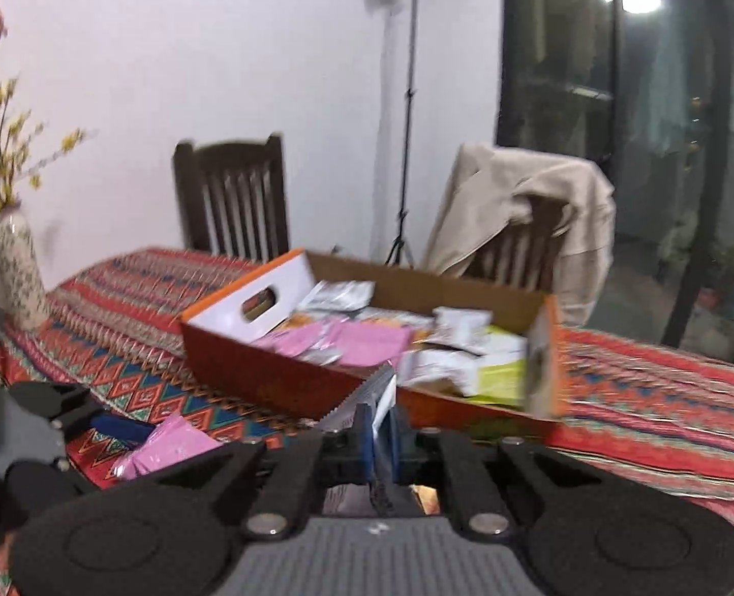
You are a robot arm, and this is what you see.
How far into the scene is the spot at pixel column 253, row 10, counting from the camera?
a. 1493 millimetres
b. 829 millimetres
b. 829 millimetres
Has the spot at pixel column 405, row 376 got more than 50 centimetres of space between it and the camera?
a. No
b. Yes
a. No
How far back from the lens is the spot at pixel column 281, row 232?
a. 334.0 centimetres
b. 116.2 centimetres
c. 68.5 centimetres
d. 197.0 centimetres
b. 116.2 centimetres
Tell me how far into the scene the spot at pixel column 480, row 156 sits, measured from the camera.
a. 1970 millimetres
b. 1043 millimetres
b. 1043 millimetres
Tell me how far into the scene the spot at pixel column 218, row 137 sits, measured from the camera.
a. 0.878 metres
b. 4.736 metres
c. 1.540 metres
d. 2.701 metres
a. 0.878 metres
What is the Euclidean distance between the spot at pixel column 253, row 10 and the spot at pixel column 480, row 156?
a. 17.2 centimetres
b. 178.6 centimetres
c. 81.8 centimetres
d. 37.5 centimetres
c. 81.8 centimetres
